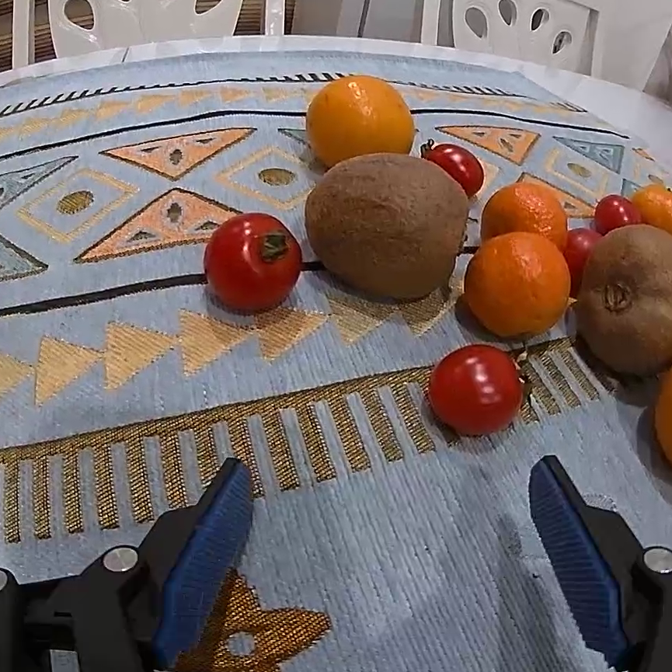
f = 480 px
[request] Is the width of the cherry tomato seen at <252, 261> smaller than 0.08 m?
(1) No (2) Yes
[reply] 2
[request] which way would the kiwi seen at <640, 290> have to go, left or right, to be in the middle of the frame horizontally?
(1) right (2) left
[reply] 2
[request] Could you check if the cherry tomato seen at <252, 261> is to the left or right of the kiwi seen at <640, 290> in this image?
(1) left (2) right
[reply] 1
[request] The patterned cloth seen at <5, 367> doesn't move. Which way, right or left, does the kiwi seen at <640, 290> need to travel in the image to reach it?
(1) left (2) right
[reply] 1
